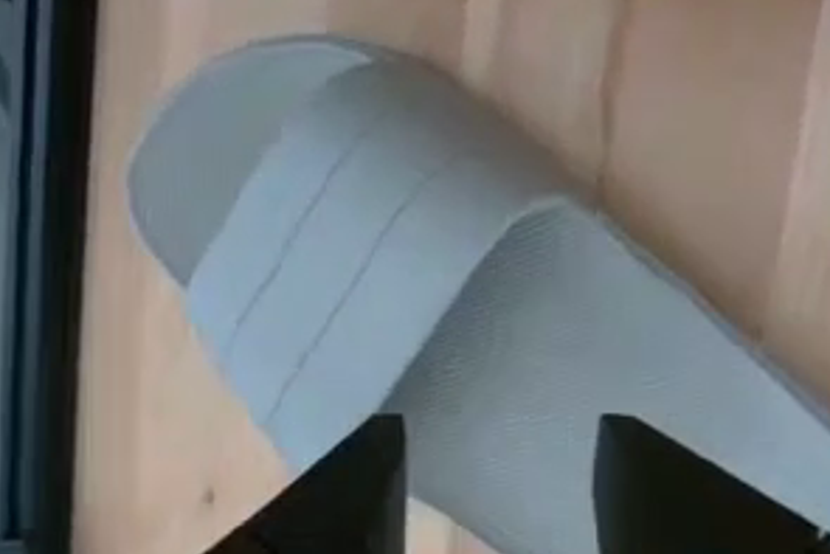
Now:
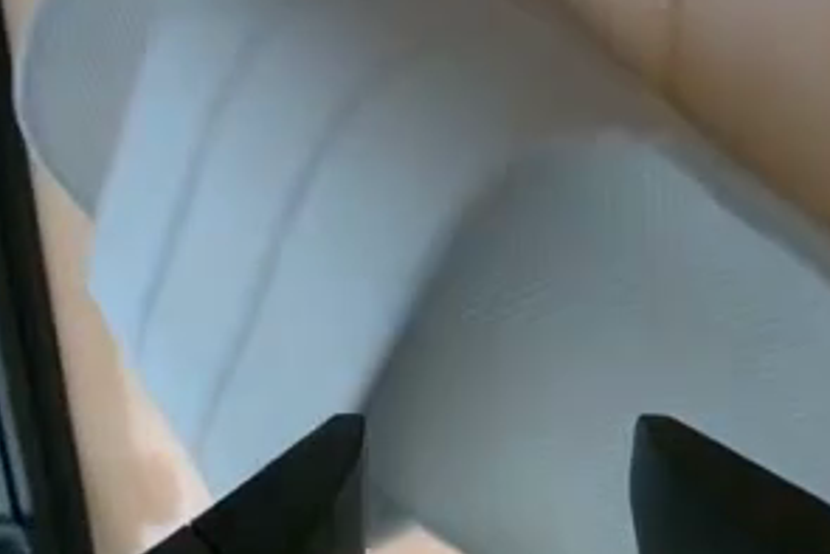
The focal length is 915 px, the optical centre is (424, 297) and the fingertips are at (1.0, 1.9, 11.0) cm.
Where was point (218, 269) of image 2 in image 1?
[314, 295]
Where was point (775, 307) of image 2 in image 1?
[662, 330]
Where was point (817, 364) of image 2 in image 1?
[686, 366]
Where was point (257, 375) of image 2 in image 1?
[321, 375]
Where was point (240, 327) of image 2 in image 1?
[315, 336]
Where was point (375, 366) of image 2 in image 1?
[402, 372]
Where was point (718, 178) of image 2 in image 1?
[633, 247]
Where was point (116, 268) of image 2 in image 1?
[218, 296]
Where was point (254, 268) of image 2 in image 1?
[338, 296]
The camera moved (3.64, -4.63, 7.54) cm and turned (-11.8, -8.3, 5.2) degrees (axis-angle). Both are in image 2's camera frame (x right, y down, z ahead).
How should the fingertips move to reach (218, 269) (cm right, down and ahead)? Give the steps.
Same point in image 1: (314, 295)
Lens distortion: small
Corrected for the turn = (314, 295) rotated by (11.8, 8.3, -5.2) degrees = (438, 109)
Shift in x = 438 - 218 = 220 px
Pixels from centre = 438 - 424 = 14 px
Depth = (focal length * move right - pixels from centre * move ahead) / shift = (915 * 3.64 - 14 * 7.54) / 220 = (3330.6 - 105.56) / 220 = 3225.04 / 220 = 14.7 cm
Right of the camera = (x - centre x) * depth / focal length = (218 - 424) * 14.7 / 915 = -3.3 cm
Down from the camera = (y - centre y) * depth / focal length = (269 - 297) * 14.7 / 915 = -0.4 cm
From the fingertips = (right, down, depth) - fingertips = (-3.3, -0.4, 14.7) - (1.0, 1.9, 11.0) = (-4.3, -2.3, 3.7) cm
Between the fingers? no
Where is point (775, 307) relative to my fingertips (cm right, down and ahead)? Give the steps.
Same point in image 1: (662, 330)
Lens distortion: small
Corrected for the turn = (662, 330) rotated by (11.8, 8.3, -5.2) degrees = (809, 107)
Shift in y = 107 - 307 = -200 px
Pixels from centre = 107 - 297 = -190 px
Depth = (focal length * move down - pixels from centre * move ahead) / shift = (915 * (-4.63) - (-190) * 7.54) / (-200) = (-4236.45 - (-1432.6)) / (-200) = -2803.85 / (-200) = 14.0 cm
Right of the camera = (x - centre x) * depth / focal length = (775 - 424) * 14.0 / 915 = 5.4 cm
Down from the camera = (y - centre y) * depth / focal length = (307 - 297) * 14.0 / 915 = 0.2 cm
From the fingertips = (right, down, depth) - fingertips = (5.4, 0.2, 14.0) - (1.0, 1.9, 11.0) = (4.4, -1.7, 3.0) cm
Between the fingers? no
